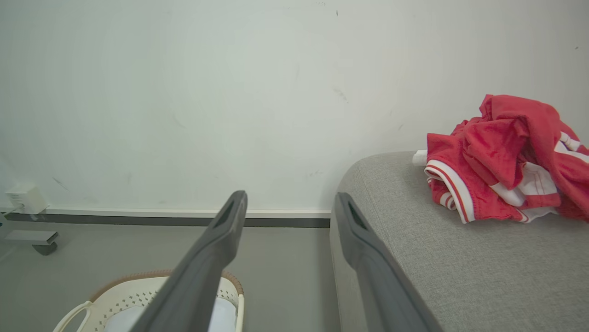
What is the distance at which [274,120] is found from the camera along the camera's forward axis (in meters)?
0.58

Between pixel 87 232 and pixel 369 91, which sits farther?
pixel 87 232

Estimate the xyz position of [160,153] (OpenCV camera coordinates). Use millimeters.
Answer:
(-385, -87, 645)

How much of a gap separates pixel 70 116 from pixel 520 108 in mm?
947

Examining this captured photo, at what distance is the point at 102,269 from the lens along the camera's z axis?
2.100 feet

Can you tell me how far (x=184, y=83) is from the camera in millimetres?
539

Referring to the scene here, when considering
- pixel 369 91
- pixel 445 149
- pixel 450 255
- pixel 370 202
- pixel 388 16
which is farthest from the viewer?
pixel 369 91

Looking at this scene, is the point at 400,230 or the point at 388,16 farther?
the point at 388,16

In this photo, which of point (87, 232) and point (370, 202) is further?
point (87, 232)

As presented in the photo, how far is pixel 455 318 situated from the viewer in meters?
0.19

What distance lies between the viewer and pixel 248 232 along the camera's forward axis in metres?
0.76

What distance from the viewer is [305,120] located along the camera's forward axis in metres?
0.57

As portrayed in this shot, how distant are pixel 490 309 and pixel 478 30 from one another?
55.4 centimetres

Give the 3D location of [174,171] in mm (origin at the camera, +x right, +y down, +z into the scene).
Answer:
(-358, -37, 674)

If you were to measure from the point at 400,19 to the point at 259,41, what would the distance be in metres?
0.30

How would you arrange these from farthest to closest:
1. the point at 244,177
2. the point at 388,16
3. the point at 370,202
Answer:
1. the point at 244,177
2. the point at 388,16
3. the point at 370,202

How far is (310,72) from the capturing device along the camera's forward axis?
515 millimetres

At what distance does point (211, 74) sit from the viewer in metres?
0.53

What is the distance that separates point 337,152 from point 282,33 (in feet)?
1.02

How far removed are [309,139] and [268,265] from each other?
14.80 inches

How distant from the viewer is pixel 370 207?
1.158 ft

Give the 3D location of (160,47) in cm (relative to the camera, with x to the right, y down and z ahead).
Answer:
(-30.3, -31.0, 50.0)

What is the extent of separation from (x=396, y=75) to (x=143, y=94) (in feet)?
2.03
